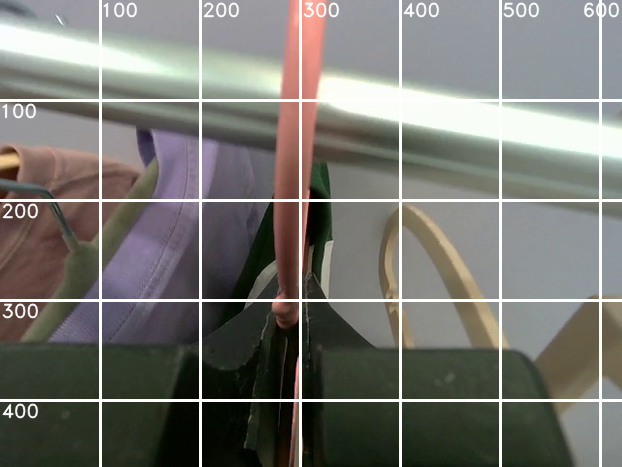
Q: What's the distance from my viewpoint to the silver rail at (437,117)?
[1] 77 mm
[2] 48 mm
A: 1
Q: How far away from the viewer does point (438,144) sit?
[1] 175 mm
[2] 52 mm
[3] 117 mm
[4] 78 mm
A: 4
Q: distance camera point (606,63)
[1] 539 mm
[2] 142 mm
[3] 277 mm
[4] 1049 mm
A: 3
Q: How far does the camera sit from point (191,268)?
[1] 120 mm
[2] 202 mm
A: 2
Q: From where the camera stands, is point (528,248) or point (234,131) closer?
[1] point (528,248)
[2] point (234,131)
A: 2
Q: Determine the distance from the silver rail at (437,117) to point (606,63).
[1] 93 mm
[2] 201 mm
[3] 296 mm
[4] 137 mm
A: 3
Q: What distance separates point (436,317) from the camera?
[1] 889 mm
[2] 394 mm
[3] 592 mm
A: 2
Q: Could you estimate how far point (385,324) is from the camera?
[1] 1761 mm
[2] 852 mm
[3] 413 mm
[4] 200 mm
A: 3
